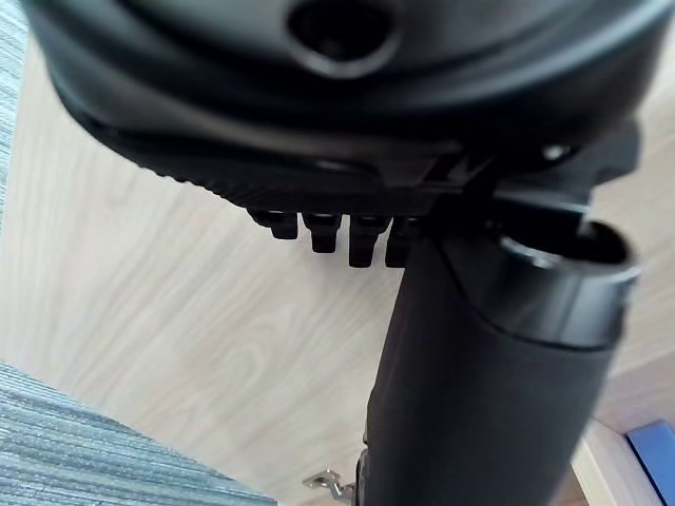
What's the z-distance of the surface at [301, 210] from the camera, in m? ~0.079m.
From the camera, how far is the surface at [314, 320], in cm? ~23.6cm.
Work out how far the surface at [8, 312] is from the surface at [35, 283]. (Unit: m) ~0.076m.
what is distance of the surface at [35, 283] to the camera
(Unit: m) ~0.260m.
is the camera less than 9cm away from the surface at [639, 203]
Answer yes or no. No.
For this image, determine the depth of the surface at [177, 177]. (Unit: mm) ~61mm.
